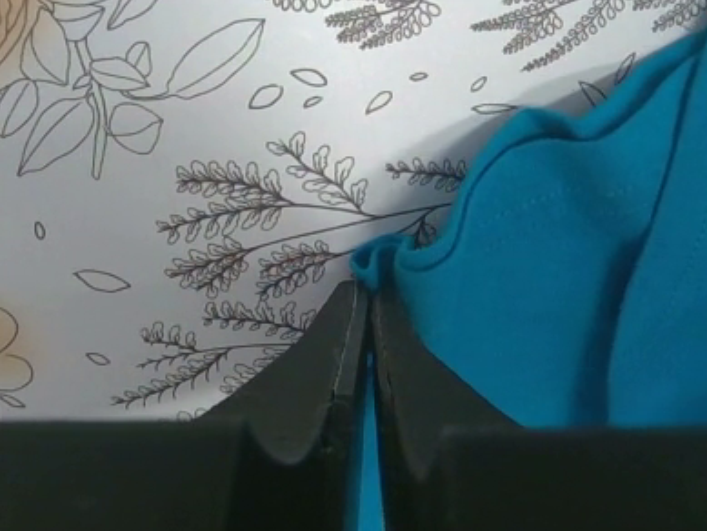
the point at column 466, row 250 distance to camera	14.9 cm.
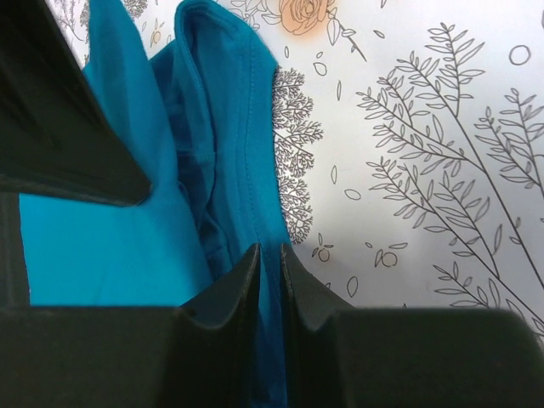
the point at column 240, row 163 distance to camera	16.3 cm.
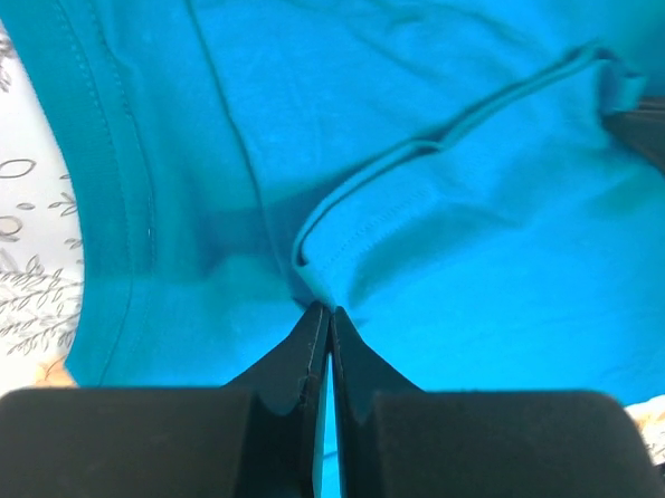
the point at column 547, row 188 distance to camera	18.9 cm.
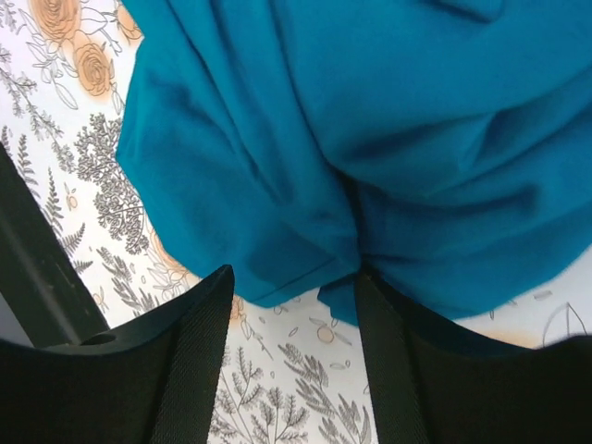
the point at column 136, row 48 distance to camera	18.2 cm.
